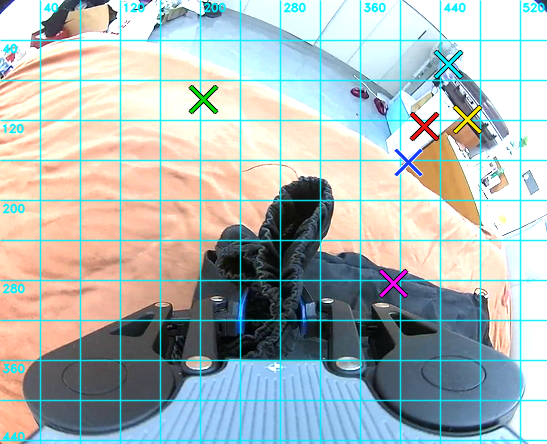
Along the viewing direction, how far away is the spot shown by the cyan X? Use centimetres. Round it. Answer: Somewhere near 142 cm.
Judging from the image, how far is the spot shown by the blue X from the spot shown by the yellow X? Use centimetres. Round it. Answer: It's about 54 cm.
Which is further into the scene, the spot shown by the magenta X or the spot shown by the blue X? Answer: The spot shown by the blue X.
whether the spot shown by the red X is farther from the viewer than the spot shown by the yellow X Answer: yes
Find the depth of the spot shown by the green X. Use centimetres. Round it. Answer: It's about 42 cm away.
